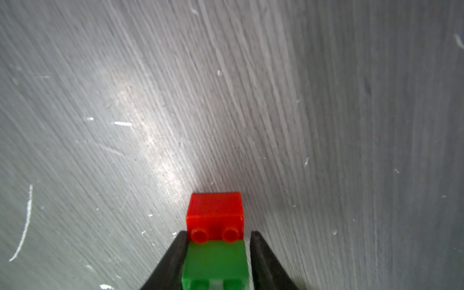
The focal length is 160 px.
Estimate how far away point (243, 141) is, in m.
0.092
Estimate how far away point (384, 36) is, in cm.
7.4
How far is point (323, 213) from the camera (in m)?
0.110
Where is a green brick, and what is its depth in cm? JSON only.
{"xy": [215, 264], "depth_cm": 7.8}
